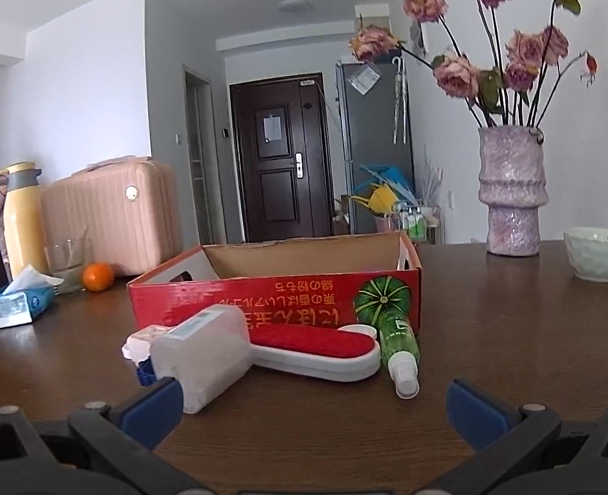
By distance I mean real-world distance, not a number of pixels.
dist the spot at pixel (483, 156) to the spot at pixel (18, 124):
385 cm
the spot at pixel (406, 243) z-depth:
54 cm
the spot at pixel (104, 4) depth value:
267 cm
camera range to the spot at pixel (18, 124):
294 cm
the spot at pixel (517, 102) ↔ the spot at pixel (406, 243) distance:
35 cm
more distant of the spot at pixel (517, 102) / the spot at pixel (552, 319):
the spot at pixel (517, 102)
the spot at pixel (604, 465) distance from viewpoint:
5 cm
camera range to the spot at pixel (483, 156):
69 cm
